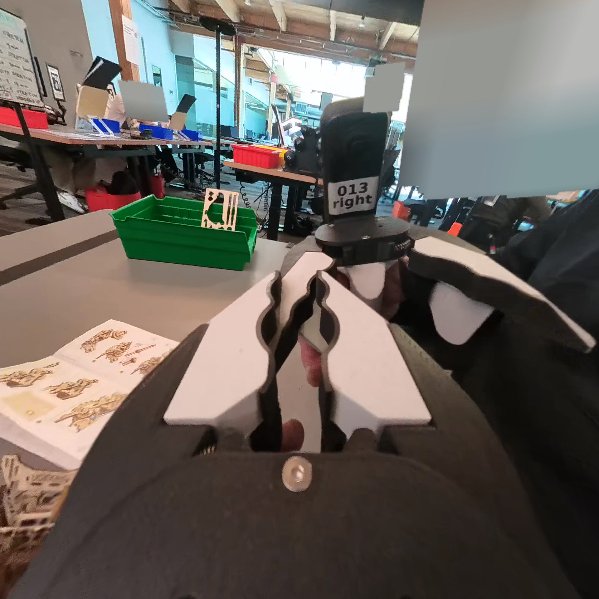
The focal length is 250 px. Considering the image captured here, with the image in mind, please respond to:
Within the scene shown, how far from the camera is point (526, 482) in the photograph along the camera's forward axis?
0.199 metres

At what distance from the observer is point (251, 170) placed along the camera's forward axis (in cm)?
170.0

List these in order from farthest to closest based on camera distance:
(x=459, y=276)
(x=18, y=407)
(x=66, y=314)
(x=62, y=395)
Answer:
(x=66, y=314)
(x=62, y=395)
(x=18, y=407)
(x=459, y=276)

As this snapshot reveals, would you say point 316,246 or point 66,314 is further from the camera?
point 66,314

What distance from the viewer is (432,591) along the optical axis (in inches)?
1.44

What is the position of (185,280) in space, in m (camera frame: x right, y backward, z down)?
(-0.246, -0.541, -0.041)

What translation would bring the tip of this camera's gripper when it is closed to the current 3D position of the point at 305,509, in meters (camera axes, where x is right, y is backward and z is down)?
(0.001, 0.107, 0.053)

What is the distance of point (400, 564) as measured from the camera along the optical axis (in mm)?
39

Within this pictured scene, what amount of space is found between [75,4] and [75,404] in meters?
7.579

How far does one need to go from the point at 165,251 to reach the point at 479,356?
0.608 metres

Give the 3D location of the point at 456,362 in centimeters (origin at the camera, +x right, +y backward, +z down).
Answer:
(17.2, -27.5, 6.9)

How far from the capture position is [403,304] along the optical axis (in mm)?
221

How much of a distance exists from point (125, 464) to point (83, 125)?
314.4 cm

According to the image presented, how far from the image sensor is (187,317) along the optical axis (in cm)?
44.3

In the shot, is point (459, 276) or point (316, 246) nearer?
point (459, 276)

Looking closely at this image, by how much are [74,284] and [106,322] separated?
6.01 inches

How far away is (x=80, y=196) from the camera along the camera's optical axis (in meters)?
2.643

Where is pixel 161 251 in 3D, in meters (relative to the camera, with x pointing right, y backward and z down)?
(-0.316, -0.574, -0.109)

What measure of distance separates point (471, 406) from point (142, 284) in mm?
568

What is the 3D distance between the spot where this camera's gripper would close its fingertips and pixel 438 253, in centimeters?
8.6

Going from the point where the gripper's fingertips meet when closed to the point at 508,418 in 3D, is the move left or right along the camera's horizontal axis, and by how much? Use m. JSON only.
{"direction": "right", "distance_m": 0.171}

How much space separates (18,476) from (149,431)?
0.206 m

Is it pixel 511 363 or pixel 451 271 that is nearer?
pixel 451 271

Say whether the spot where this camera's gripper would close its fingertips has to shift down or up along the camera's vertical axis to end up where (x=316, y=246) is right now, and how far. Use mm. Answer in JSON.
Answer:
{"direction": "up", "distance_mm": 25}

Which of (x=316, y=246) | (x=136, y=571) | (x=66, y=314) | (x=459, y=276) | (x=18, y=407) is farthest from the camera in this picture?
(x=66, y=314)

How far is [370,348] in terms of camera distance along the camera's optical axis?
8.3 centimetres

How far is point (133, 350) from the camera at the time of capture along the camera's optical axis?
356 mm
